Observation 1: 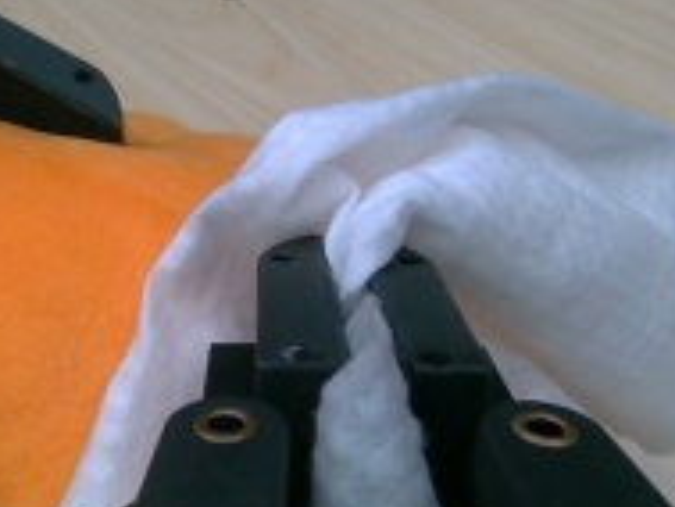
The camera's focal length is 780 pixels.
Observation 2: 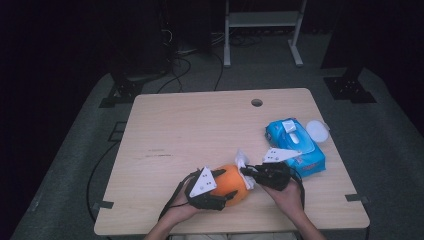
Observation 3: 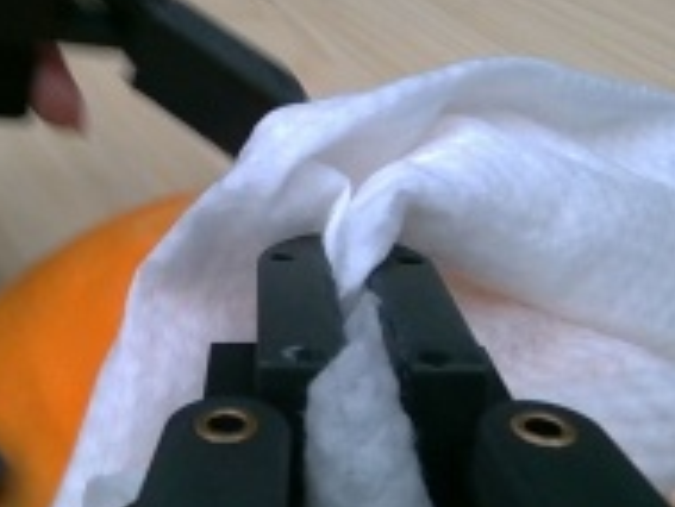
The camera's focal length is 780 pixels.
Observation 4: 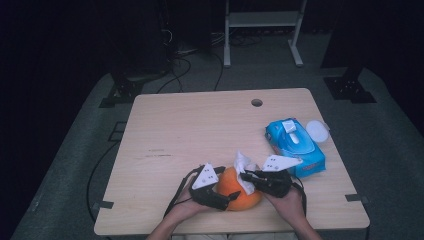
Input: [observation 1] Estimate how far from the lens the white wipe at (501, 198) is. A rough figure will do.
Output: Close to 4 inches.
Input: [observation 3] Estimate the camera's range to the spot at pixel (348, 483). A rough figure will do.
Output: I'd estimate 3 inches.
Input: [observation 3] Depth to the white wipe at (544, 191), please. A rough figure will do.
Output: About 4 inches from the camera.
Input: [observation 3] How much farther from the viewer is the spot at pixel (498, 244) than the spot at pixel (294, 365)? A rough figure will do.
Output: 1 inch.
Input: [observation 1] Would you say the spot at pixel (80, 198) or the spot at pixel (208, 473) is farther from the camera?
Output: The farther one is the spot at pixel (80, 198).
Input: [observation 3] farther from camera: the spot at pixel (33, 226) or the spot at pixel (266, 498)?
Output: I'd go with the spot at pixel (33, 226).
